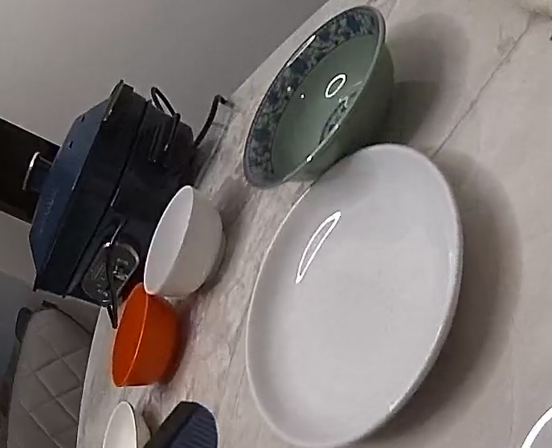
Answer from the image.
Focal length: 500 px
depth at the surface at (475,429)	0.182 m.
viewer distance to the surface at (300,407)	0.282 m.
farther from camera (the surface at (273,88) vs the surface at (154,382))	The surface at (154,382).
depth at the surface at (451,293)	0.197 m.
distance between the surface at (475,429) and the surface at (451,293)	0.061 m.
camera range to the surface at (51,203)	0.630 m.
